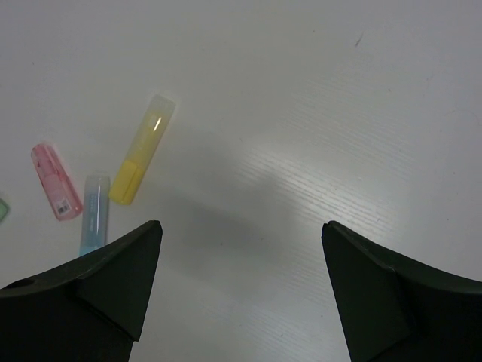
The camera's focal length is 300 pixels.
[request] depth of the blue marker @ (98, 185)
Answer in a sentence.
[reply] That's 305 millimetres.
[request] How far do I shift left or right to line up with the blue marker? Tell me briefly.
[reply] Best guess: 149 millimetres left.
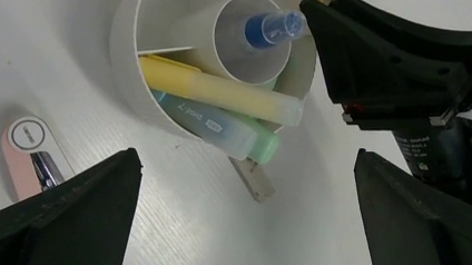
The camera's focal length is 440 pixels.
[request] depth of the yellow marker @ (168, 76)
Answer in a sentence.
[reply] That's 287 millimetres.
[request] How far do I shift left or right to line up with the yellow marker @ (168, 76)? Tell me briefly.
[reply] Best guess: 56 millimetres left.
